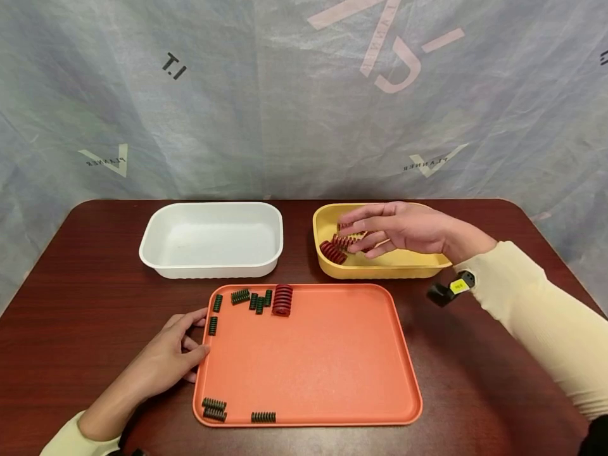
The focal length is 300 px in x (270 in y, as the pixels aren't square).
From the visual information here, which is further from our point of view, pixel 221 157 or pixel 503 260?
pixel 221 157

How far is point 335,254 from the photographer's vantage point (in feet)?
1.821

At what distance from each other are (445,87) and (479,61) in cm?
5.0

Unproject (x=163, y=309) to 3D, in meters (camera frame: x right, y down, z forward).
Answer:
(-0.234, 0.151, 0.484)

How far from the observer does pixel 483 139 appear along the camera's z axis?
22.75 inches

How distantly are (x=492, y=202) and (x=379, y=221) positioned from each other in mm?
472

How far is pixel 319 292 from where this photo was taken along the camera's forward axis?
516mm

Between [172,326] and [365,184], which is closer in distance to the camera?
[172,326]

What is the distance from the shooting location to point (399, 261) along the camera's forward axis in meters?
0.580

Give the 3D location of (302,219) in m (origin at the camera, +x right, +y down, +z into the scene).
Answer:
(-0.004, -0.021, 0.653)

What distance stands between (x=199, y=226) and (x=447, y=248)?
0.432 m

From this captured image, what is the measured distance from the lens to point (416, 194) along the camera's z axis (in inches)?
27.62

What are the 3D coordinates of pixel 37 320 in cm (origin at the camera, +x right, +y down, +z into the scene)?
(-42.9, 16.5, 45.3)

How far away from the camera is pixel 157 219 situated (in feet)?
1.762

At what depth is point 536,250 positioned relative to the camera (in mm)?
648

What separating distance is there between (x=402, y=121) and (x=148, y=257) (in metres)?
0.496

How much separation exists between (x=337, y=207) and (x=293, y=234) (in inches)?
4.36

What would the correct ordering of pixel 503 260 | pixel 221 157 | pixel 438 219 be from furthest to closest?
pixel 221 157
pixel 438 219
pixel 503 260

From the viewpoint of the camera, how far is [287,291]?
49.5 cm

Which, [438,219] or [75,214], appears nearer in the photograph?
[438,219]

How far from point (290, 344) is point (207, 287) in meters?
0.187

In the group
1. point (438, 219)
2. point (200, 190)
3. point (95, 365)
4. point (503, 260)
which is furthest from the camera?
point (200, 190)

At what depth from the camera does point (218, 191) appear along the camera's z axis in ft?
2.125
